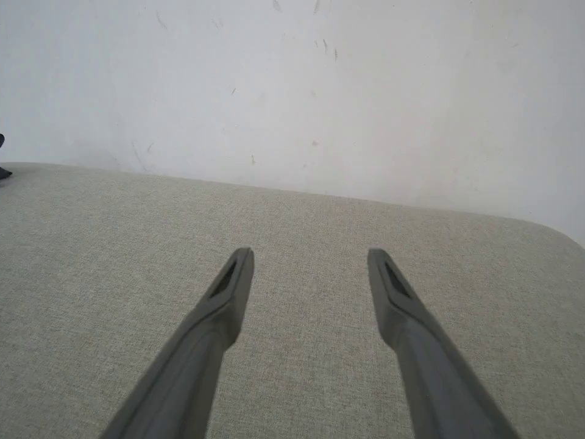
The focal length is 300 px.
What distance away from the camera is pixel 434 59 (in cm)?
43.2

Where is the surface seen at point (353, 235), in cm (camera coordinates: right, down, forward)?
(7.4, 1.9, 36.5)

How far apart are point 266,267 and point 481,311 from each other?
21.4cm

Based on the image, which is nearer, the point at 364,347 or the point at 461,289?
the point at 364,347

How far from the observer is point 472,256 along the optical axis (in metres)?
0.339

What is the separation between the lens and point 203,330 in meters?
0.079

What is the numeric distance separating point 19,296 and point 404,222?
0.420m

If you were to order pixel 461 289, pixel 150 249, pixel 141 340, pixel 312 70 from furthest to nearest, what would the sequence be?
1. pixel 312 70
2. pixel 150 249
3. pixel 461 289
4. pixel 141 340

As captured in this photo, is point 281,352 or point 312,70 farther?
point 312,70

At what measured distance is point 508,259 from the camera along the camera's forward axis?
1.117 feet

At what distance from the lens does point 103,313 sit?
0.265m

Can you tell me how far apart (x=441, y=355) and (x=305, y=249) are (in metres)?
0.276

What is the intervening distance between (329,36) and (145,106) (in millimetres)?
373

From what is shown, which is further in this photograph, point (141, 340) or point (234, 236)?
point (234, 236)

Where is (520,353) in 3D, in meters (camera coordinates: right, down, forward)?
(0.193, 0.114, 0.238)

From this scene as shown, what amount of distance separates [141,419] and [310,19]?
20.23 inches

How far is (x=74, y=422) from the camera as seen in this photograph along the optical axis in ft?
0.666

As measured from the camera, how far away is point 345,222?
1.273 feet

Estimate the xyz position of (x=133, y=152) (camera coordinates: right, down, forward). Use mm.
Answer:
(-342, -145, 662)

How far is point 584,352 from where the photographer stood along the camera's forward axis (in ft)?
0.787

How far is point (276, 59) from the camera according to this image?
1.594ft

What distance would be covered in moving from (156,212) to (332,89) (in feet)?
1.086

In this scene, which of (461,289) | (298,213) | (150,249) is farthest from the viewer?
(298,213)
